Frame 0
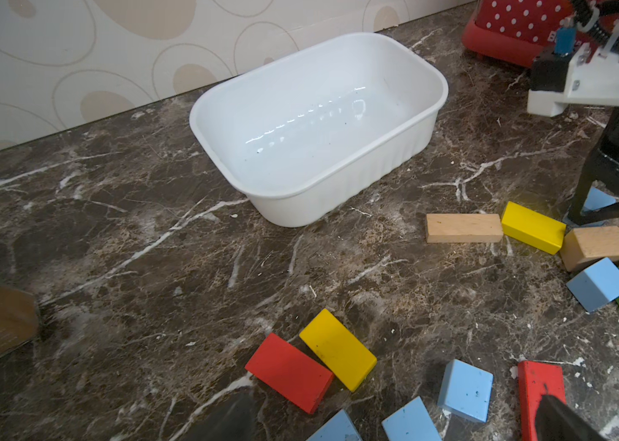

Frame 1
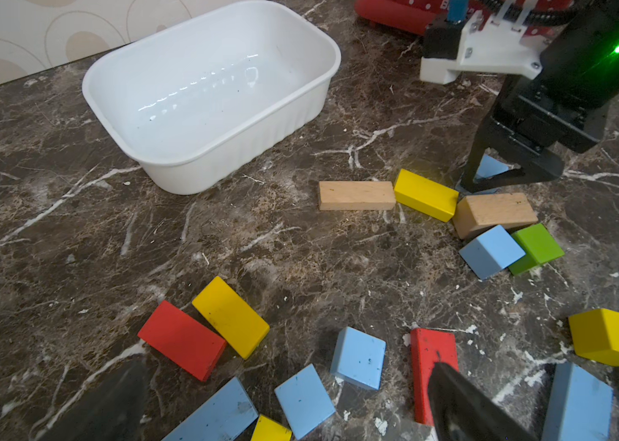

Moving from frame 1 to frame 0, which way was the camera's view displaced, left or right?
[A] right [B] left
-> B
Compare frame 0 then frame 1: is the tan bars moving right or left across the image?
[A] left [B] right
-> A
